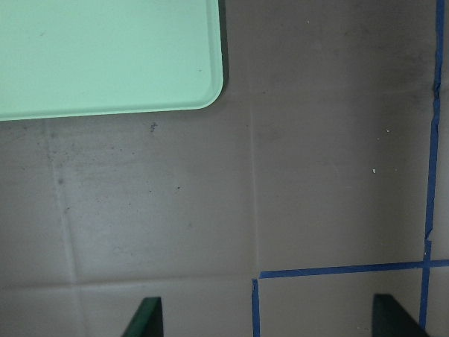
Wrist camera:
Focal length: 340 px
What's the planar correction from the current tool axis to the pale green rectangular tray at pixel (x=78, y=57)? Use cm.
Left: 20 centimeters, up: 18 centimeters.
